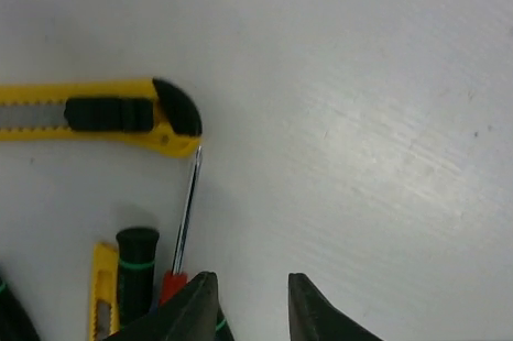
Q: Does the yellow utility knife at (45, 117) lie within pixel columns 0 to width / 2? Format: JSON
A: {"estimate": "yes"}
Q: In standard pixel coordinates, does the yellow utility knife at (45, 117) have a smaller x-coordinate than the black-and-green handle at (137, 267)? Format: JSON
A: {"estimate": "yes"}
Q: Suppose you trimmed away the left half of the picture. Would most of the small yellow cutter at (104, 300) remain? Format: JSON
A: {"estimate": "no"}
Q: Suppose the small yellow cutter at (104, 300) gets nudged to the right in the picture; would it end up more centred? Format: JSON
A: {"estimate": "yes"}
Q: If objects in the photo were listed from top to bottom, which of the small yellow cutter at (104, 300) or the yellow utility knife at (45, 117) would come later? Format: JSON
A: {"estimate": "the small yellow cutter"}
